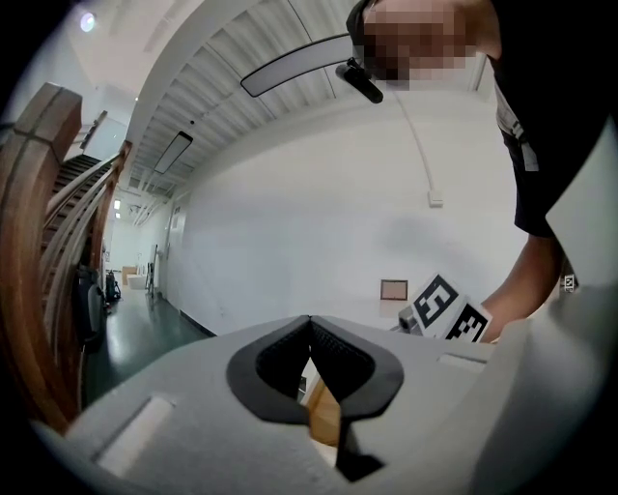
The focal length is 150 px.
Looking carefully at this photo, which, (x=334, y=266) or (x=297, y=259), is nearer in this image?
(x=334, y=266)

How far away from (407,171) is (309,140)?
90.4 cm

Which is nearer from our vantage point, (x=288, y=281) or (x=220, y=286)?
(x=288, y=281)

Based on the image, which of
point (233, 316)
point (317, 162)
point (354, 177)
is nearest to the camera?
point (354, 177)

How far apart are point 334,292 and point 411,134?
1320mm

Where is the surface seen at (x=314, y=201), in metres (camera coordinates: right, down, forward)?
(0.041, -0.336, 1.077)

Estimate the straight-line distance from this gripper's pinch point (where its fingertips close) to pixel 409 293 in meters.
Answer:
0.880

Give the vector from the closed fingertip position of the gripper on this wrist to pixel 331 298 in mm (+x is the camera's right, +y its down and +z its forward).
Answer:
(142, 293, 812)

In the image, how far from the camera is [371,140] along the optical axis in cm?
94.8

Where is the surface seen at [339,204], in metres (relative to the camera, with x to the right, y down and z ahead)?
(0.215, -0.291, 0.992)

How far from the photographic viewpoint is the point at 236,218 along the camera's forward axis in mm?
1440

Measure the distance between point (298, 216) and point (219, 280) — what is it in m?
1.132

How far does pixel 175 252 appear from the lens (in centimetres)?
215.6

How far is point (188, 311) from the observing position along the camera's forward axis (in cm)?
169.9

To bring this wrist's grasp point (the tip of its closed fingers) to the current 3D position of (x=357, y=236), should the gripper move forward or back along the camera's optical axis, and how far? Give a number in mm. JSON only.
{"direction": "forward", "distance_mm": 800}

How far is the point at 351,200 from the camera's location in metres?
0.959

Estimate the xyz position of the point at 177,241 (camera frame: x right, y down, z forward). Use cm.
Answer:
(-245.1, -8.5, 216.6)

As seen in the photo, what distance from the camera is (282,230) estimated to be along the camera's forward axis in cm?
115.9

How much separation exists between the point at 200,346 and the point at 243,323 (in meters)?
1.435

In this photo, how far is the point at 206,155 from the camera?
1990 millimetres

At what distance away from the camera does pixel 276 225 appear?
119.2cm

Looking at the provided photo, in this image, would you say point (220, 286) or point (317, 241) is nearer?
point (317, 241)

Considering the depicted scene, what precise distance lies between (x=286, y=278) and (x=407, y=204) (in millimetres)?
991

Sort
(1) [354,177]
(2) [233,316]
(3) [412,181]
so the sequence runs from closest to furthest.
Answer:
(3) [412,181] < (1) [354,177] < (2) [233,316]

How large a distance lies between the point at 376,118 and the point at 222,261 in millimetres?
2038

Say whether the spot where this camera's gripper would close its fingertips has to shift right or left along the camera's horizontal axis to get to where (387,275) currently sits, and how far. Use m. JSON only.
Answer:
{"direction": "right", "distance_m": 0.465}

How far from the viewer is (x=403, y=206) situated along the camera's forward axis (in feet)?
2.665
